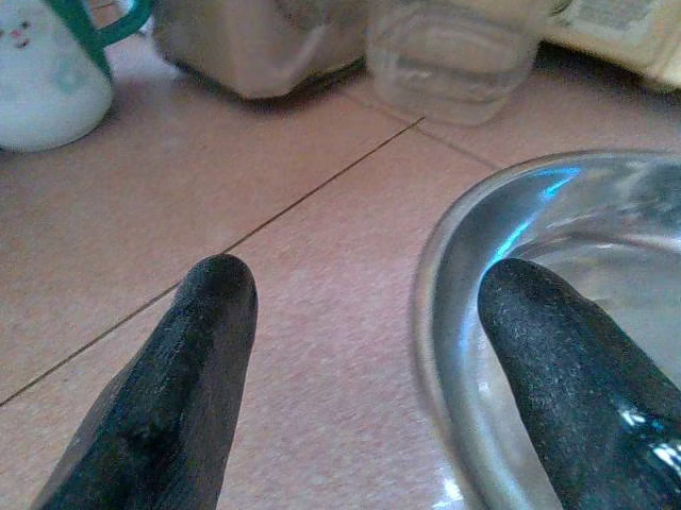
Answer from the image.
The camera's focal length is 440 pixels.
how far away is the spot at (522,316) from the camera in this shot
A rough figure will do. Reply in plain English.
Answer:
8 cm.
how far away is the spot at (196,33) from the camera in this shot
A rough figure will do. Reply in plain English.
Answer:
21 cm.
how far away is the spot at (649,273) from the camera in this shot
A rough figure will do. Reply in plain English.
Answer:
16 cm.
